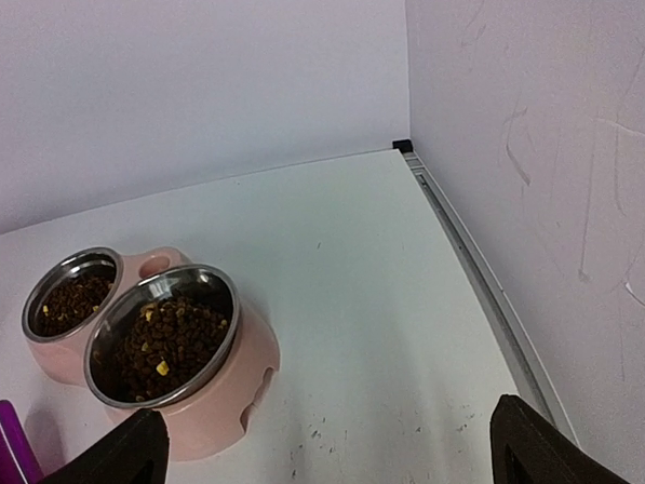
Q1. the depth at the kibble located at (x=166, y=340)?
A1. 26.4 centimetres.

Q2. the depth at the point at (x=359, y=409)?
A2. 25.2 centimetres.

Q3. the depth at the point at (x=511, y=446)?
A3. 7.5 centimetres.

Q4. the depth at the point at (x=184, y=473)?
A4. 22.4 centimetres.

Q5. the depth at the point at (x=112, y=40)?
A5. 42.9 centimetres.

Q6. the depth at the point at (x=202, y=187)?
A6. 54.4 centimetres.

